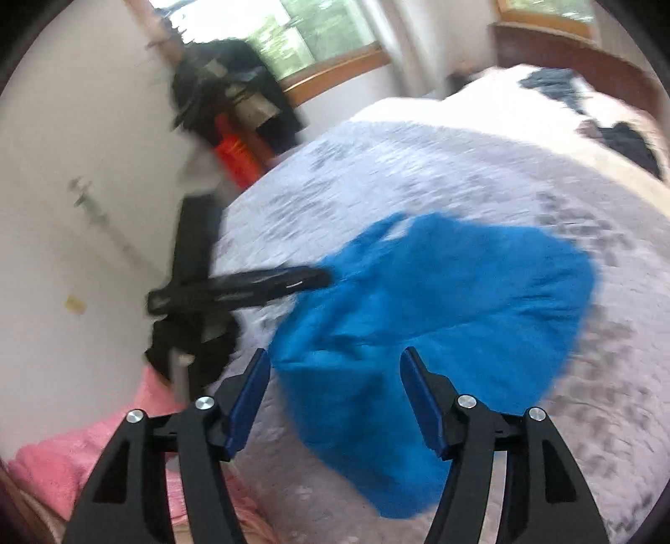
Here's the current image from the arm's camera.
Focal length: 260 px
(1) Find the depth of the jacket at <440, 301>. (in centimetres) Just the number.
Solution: 25.5
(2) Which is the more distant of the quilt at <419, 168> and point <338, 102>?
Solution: point <338, 102>
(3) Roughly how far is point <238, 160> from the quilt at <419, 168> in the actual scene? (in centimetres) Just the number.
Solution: 99.0
